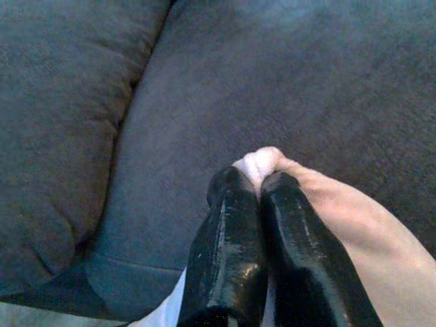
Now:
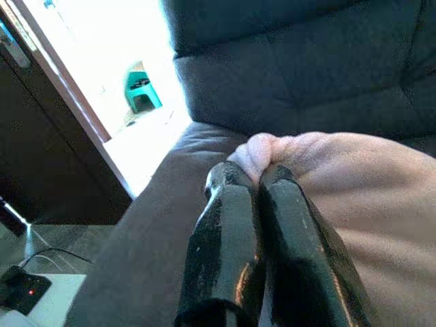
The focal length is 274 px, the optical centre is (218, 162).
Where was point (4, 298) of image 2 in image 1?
out of view
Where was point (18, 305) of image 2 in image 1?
out of view
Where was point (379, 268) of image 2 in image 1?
moved
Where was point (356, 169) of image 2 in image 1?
moved
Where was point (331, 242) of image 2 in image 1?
on the gripper
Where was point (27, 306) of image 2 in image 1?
out of view
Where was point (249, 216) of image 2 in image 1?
on the gripper
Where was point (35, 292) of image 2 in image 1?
out of view
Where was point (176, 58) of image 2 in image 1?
out of view
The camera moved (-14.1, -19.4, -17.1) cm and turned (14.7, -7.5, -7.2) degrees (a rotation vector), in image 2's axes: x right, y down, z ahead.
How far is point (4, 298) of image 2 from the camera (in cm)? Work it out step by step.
Match in image 1: out of view, so can't triangulate
Estimated depth ≈ 77.2 cm
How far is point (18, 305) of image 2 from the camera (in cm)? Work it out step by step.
Match in image 1: out of view, so can't triangulate
Estimated depth ≈ 76.4 cm
